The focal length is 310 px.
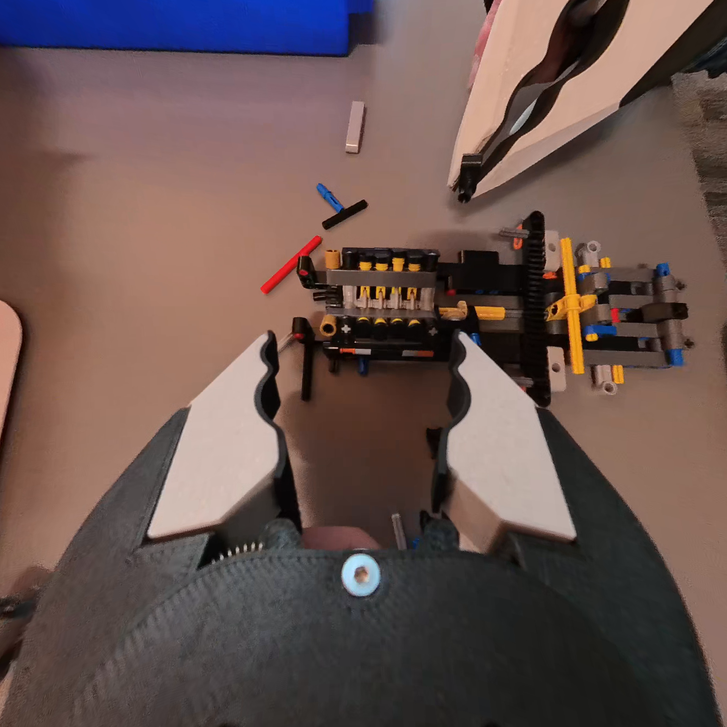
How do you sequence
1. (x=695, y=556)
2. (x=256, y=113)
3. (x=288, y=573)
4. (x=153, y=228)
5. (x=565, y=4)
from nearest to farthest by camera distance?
(x=288, y=573) < (x=565, y=4) < (x=695, y=556) < (x=153, y=228) < (x=256, y=113)

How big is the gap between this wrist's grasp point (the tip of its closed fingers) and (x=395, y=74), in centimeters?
20.7

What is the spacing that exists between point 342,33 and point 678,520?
1.157 feet

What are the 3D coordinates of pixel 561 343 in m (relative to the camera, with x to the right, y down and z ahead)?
(0.106, -0.010, 0.163)

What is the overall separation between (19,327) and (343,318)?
0.601 ft

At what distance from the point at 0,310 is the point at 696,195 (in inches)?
16.77

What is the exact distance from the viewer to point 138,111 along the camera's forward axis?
0.692 ft

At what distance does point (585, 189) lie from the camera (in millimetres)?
198

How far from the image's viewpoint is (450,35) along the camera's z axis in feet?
0.76

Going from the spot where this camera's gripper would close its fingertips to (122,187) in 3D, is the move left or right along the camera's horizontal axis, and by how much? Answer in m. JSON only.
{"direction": "left", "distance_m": 0.155}

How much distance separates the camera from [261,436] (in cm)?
7.9

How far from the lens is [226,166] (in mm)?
201

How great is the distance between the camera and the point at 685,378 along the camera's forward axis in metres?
0.17

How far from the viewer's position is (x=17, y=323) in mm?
169

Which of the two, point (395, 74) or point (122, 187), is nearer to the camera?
point (122, 187)

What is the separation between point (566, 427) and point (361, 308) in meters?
0.12

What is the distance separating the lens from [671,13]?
0.363ft

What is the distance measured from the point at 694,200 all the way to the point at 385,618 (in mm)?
294

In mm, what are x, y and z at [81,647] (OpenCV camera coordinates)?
(-41, 42, 45)

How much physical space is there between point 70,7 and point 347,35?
0.594 feet

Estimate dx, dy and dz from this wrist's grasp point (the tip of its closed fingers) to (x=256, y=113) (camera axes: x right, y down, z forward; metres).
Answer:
(-0.074, -0.158, 0.060)

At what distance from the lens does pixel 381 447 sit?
0.521ft

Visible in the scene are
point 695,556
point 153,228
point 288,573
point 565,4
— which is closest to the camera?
point 288,573

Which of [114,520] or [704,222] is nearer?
[114,520]

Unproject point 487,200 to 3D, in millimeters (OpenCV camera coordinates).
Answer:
(80, -104, 196)

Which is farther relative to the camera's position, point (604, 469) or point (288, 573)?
point (604, 469)

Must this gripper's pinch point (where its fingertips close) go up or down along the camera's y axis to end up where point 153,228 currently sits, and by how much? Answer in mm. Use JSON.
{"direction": "up", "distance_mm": 68}
